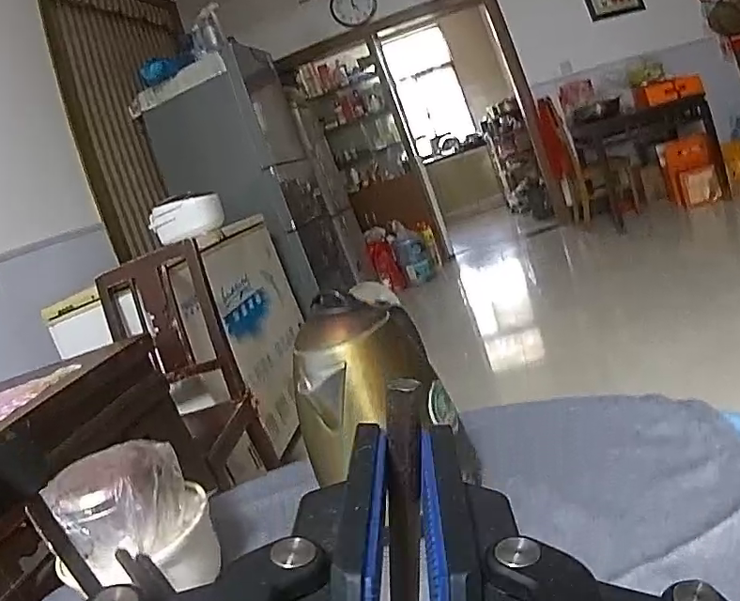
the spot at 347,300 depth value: 0.5 m
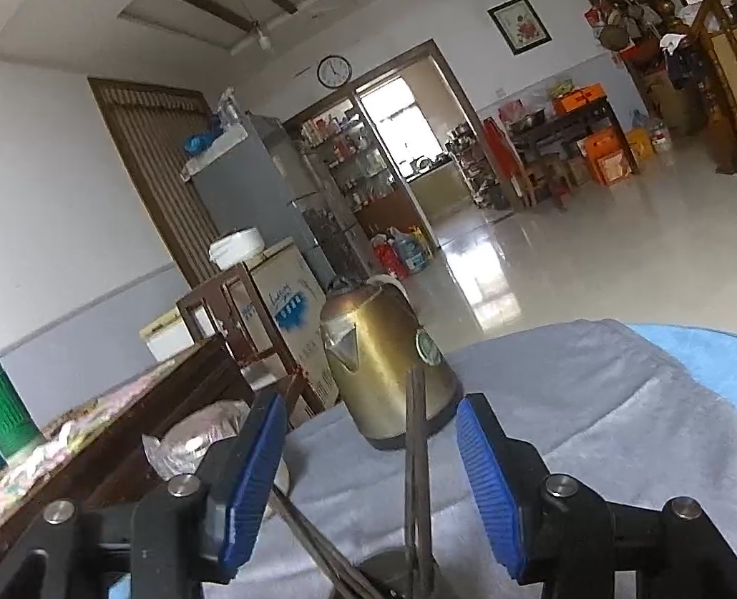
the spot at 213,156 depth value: 2.9 m
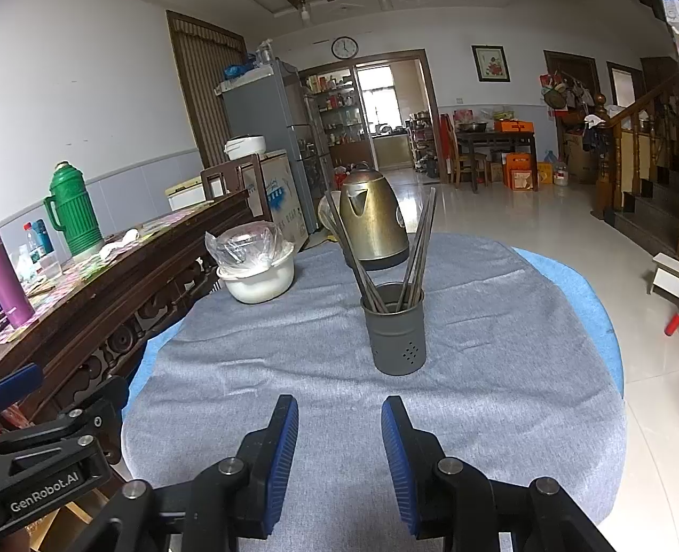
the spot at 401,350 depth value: 0.4 m
